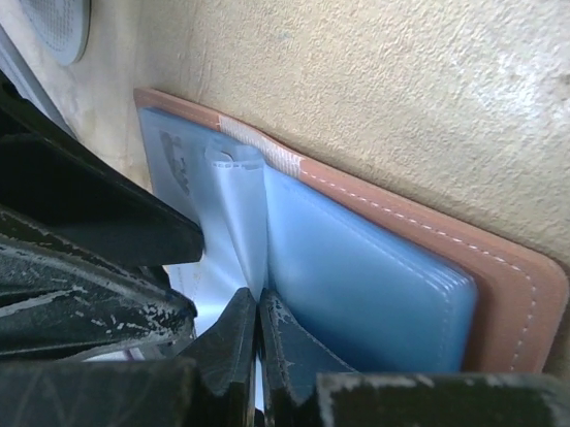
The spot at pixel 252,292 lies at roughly 13.0 cm from the camera.
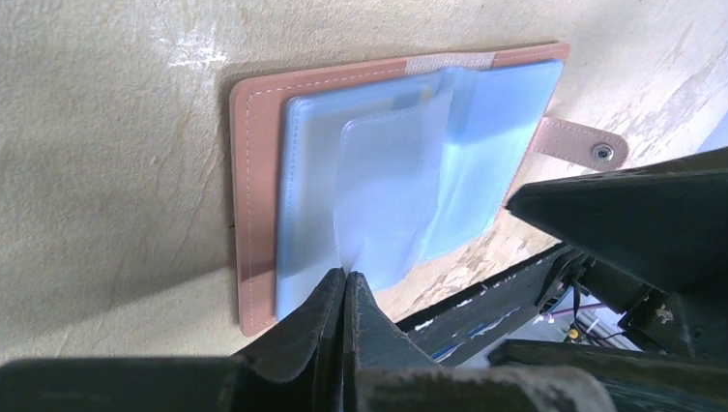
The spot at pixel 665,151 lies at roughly 46.3 cm from the camera.
